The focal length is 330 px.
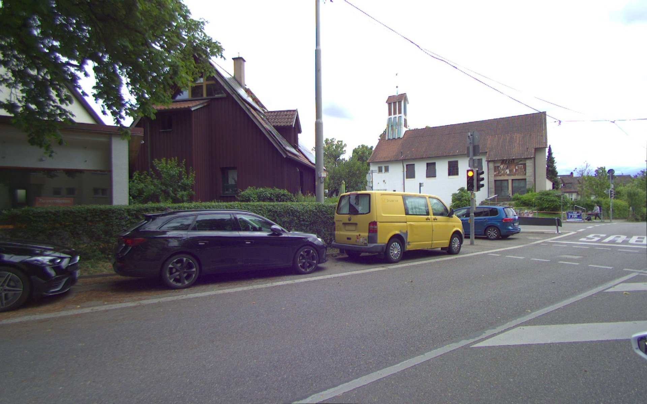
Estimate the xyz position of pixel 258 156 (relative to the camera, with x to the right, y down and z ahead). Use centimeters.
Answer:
(-330, -227, 1618)

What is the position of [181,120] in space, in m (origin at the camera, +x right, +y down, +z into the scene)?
(-6.72, -3.78, 15.45)

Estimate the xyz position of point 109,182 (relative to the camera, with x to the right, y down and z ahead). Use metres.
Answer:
(-8.12, -0.78, 12.41)

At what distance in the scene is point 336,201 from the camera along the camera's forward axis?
1005cm

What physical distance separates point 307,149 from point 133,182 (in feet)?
42.5

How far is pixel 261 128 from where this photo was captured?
51.9ft

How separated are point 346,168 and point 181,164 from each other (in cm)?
978

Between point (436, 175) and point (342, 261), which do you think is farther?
point (436, 175)

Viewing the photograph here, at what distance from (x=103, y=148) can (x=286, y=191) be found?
24.2ft

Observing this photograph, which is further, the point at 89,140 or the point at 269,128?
the point at 269,128

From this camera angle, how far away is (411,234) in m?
9.66

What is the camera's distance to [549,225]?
21788 millimetres

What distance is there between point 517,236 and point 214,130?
612 inches

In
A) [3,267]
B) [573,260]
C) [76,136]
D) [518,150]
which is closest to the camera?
[3,267]

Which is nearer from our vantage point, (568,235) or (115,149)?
(115,149)

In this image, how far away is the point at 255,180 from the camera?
53.2ft

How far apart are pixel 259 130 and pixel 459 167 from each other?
4018 cm

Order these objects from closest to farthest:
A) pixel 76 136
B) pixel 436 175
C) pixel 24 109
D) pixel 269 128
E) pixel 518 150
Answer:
pixel 24 109 < pixel 76 136 < pixel 269 128 < pixel 518 150 < pixel 436 175

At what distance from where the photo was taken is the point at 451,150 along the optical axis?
4888 centimetres

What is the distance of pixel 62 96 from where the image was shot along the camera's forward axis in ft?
25.6

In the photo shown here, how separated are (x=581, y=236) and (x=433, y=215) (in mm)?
10150

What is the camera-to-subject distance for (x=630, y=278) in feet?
22.6

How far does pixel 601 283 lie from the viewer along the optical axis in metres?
6.41
